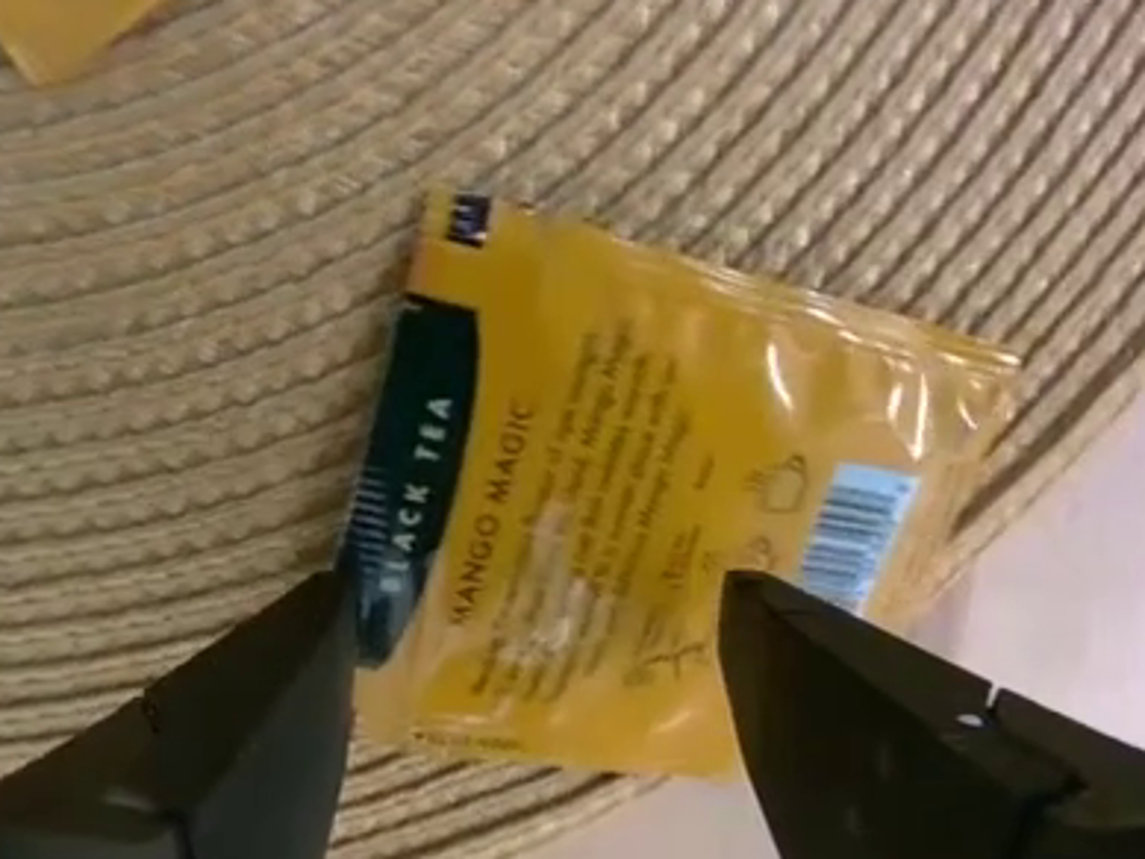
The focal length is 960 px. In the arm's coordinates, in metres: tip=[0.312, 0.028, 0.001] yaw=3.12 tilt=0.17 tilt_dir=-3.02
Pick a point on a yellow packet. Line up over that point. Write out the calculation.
Yellow packet: pixel (666, 422)
Spot straight below the gripper: (552, 609)
Gap right in the image: about 0.013 m
Gap up in the image: about 0.022 m
Image right, in the arm's axes = (cos(yaw), sin(yaw)) = (cos(3.12), sin(3.12)) = (-1.000, 0.022)
Image up, in the arm's axes = (-sin(yaw), cos(yaw)) = (-0.022, -1.000)
Move = gap right * image right + gap up * image up = 0.013 * (-1.000, 0.022) + 0.022 * (-0.022, -1.000) = (-0.013, -0.022) m
Target = tip + move = (0.312, 0.028) + (-0.013, -0.022) = (0.299, 0.006) m
Length of the move = sqrt((-0.013)^2 + (-0.022)^2) = 0.026 m
Already lined up (within 0.02 m)? 0.026 >= 0.02, so no
